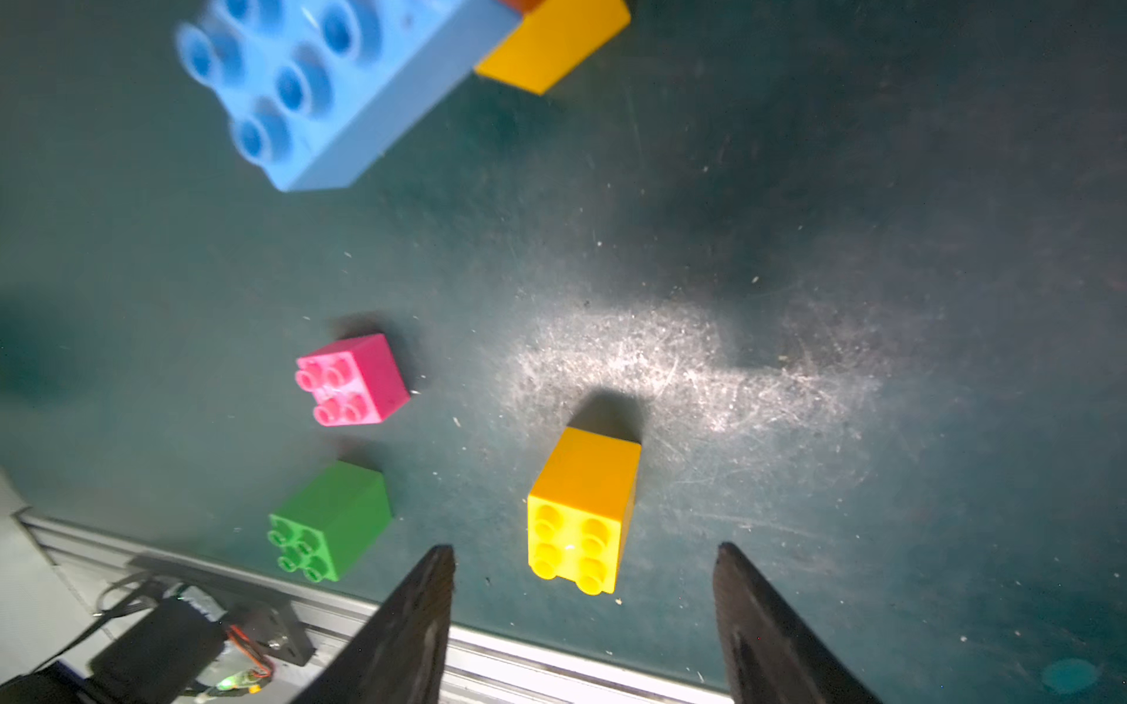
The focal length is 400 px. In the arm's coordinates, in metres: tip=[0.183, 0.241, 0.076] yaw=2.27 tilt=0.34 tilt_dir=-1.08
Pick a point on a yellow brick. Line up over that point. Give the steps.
Yellow brick: at (581, 497)
Where the gripper would land: (628, 419)
Error right in the picture ~ -0.008 m
Error up in the picture ~ -0.010 m
Picture right, in the arm's axes = (cos(yaw), sin(yaw)) = (cos(2.27), sin(2.27)) = (-0.644, 0.765)
Picture up, in the arm's axes = (-sin(yaw), cos(yaw)) = (-0.765, -0.644)
Move = error right * picture right + error up * picture up = -0.008 * (-0.644, 0.765) + (-0.010) * (-0.765, -0.644) = (0.013, 0.000) m
Goal = tip + move = (0.183, 0.241) + (0.013, 0.000) = (0.196, 0.241) m
Length of the move = sqrt(0.013**2 + 0.000**2) = 0.013 m
Lined up before moving (within 0.02 m)? 0.013 < 0.02, so yes
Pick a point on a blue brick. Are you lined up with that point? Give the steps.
Blue brick: at (326, 74)
Where the gripper would land: (628, 419)
Error right in the picture ~ -0.054 m
Error up in the picture ~ 0.100 m
Picture right, in the arm's axes = (cos(yaw), sin(yaw)) = (cos(2.27), sin(2.27)) = (-0.644, 0.765)
Picture up, in the arm's axes = (-sin(yaw), cos(yaw)) = (-0.765, -0.644)
Move = error right * picture right + error up * picture up = -0.054 * (-0.644, 0.765) + 0.100 * (-0.765, -0.644) = (-0.042, -0.106) m
Goal = tip + move = (0.183, 0.241) + (-0.042, -0.106) = (0.141, 0.135) m
Length of the move = sqrt((-0.042)**2 + (-0.106)**2) = 0.114 m
Lined up (within 0.02 m)? 0.114 >= 0.02, so no
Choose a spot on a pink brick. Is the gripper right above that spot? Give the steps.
Pink brick: at (350, 375)
Where the gripper would land: (628, 419)
Error right in the picture ~ -0.112 m
Error up in the picture ~ 0.011 m
Picture right, in the arm's axes = (cos(yaw), sin(yaw)) = (cos(2.27), sin(2.27)) = (-0.644, 0.765)
Picture up, in the arm's axes = (-sin(yaw), cos(yaw)) = (-0.765, -0.644)
Move = error right * picture right + error up * picture up = -0.112 * (-0.644, 0.765) + 0.011 * (-0.765, -0.644) = (0.064, -0.093) m
Goal = tip + move = (0.183, 0.241) + (0.064, -0.093) = (0.247, 0.148) m
Length of the move = sqrt(0.064**2 + (-0.093)**2) = 0.113 m
Lined up (within 0.02 m)? 0.113 >= 0.02, so no
